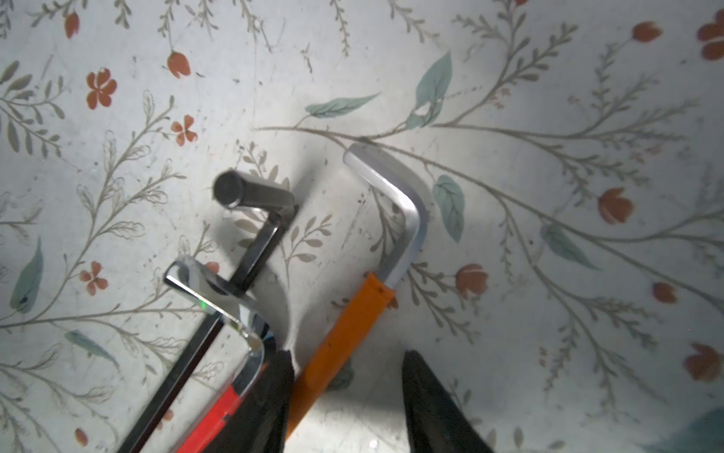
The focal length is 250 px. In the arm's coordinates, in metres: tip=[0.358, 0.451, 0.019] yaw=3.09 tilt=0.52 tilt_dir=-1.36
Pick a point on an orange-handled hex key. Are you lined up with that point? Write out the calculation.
Orange-handled hex key: at (344, 333)
Going straight down, the gripper lands at: (346, 365)
Offset right in the picture ≈ 0.000 m
Offset up in the picture ≈ 0.013 m
Picture right, in the arm's axes = (cos(yaw), sin(yaw)) = (cos(3.09), sin(3.09)) = (-0.999, 0.052)
Picture up, in the arm's axes = (-sin(yaw), cos(yaw)) = (-0.052, -0.999)
Move = offset right × picture right + offset up × picture up = 0.000 × (-0.999, 0.052) + 0.013 × (-0.052, -0.999) = (-0.001, -0.013) m
Goal = tip + move = (0.358, 0.451) + (-0.001, -0.013) = (0.357, 0.438) m
Distance to move = √((-0.001)² + (-0.013)²) = 0.013 m
Lined up (within 0.02 m)? 0.013 < 0.02, so yes
